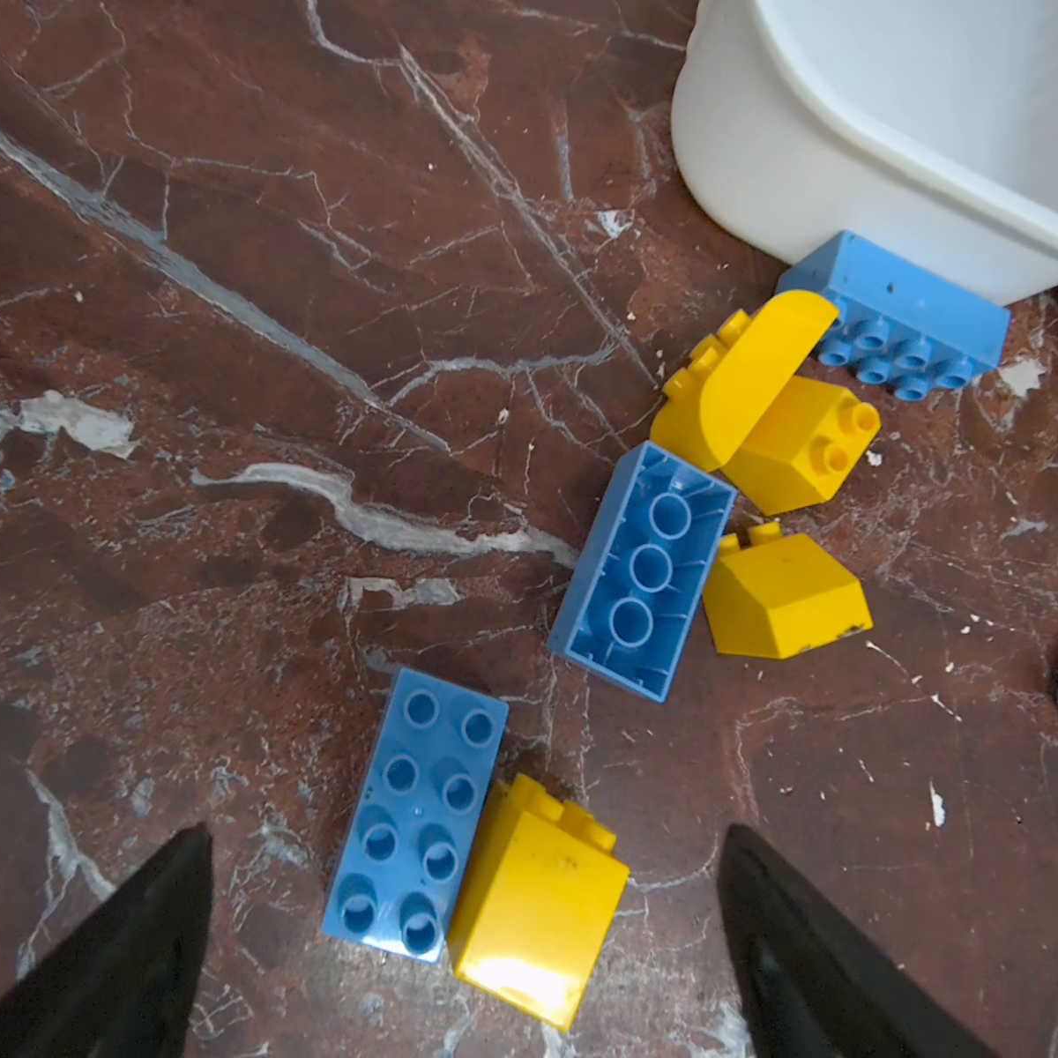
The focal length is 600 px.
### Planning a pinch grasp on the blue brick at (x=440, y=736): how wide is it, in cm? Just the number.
3.1

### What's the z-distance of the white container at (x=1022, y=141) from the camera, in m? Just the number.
0.235

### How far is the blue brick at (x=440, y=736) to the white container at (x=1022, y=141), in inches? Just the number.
12.2

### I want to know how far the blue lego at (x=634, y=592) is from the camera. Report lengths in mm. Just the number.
177

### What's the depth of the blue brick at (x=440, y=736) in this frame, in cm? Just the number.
15.9

